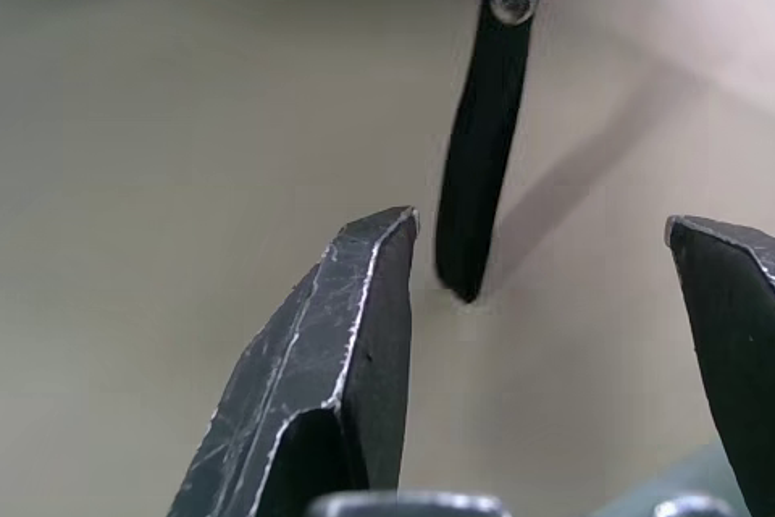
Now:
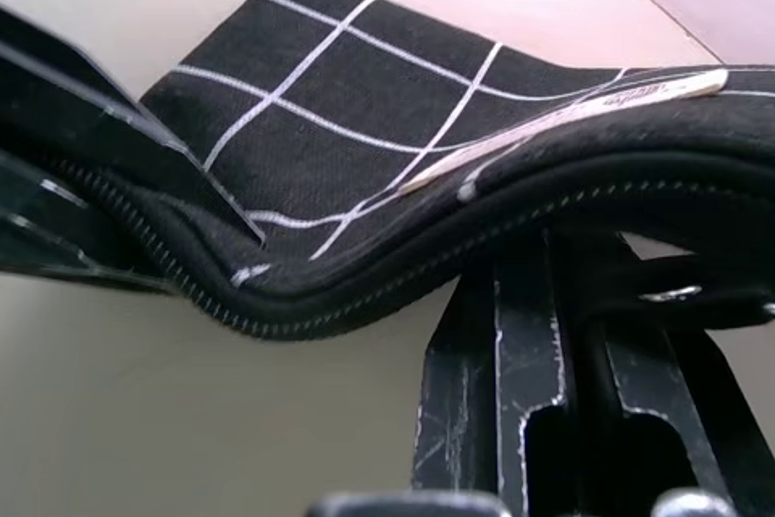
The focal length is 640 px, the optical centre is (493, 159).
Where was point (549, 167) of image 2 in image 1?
moved
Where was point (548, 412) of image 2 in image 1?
on the gripper
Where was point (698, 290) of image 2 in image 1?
on the gripper
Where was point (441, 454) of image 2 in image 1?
on the gripper
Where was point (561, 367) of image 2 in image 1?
on the gripper
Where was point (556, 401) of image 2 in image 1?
on the gripper
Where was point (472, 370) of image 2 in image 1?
on the gripper
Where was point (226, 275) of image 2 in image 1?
on the gripper
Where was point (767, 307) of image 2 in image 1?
on the gripper
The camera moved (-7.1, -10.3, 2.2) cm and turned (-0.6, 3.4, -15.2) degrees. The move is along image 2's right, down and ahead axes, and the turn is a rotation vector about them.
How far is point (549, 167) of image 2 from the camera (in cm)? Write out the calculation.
Same point in image 1: it moved, so can't triangulate
Depth ~ 6.6 cm
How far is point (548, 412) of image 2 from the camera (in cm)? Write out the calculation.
Same point in image 1: it moves with the camera, so can't triangulate
Depth ~ 5.6 cm
